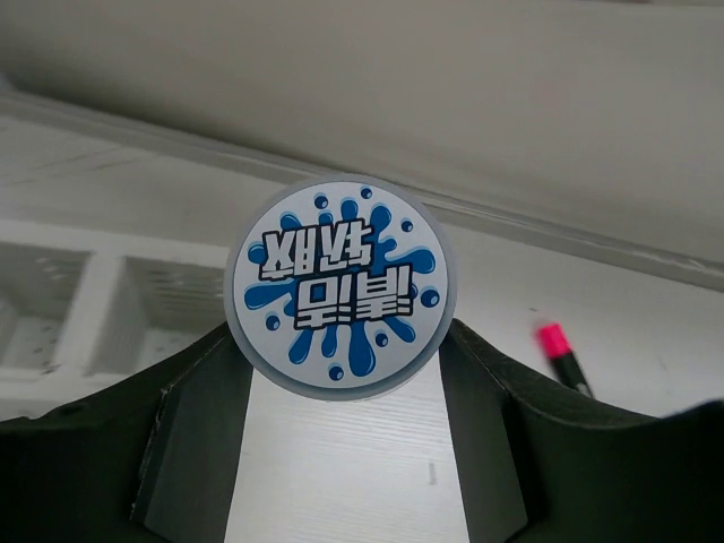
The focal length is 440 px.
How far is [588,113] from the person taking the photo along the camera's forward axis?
1.302ft

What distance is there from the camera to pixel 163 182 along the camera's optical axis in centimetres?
44.9

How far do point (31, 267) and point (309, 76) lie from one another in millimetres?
277

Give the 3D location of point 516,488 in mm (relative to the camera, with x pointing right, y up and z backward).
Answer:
(26, -36, -76)

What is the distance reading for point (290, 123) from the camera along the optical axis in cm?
47.4

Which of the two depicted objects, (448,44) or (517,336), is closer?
(448,44)

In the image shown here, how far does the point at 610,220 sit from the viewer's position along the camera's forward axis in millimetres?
540

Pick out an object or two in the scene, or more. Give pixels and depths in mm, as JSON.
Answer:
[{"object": "white two-compartment box", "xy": [108, 322], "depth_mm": 257}, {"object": "round tub", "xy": [342, 289], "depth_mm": 113}]

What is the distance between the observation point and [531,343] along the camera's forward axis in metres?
0.47

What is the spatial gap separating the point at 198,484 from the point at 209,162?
43.8cm

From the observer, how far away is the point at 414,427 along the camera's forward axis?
0.40 m

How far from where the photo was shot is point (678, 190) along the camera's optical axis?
0.47m

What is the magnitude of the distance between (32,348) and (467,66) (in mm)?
405

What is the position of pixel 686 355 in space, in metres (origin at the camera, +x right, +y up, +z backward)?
(0.376, -0.091, -0.513)

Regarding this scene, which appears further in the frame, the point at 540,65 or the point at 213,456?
the point at 540,65

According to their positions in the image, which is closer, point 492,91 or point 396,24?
point 396,24

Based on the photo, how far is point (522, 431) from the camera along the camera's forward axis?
7.3 centimetres

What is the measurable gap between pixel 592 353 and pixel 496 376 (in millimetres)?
454
